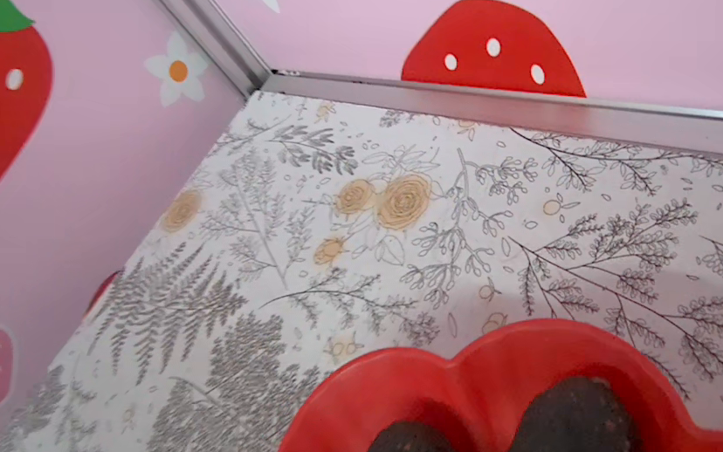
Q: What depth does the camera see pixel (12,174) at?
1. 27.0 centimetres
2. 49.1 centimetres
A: 2.
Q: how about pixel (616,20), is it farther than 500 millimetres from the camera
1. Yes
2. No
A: 2.
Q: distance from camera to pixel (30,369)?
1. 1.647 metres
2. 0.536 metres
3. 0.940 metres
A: 2.
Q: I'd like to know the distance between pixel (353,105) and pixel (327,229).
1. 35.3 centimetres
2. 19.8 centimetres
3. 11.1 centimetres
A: 3.
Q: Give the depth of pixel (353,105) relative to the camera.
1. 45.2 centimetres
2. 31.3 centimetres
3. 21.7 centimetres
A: 1.
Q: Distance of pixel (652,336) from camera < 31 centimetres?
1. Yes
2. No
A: 1.
